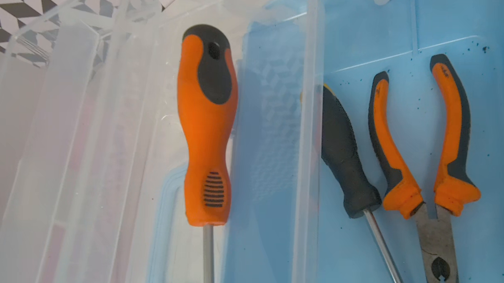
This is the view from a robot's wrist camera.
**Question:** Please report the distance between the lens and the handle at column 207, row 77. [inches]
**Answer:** 5.4 in

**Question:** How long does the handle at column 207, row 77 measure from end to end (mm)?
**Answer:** 95 mm

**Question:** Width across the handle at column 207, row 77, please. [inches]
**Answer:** 1.0 in

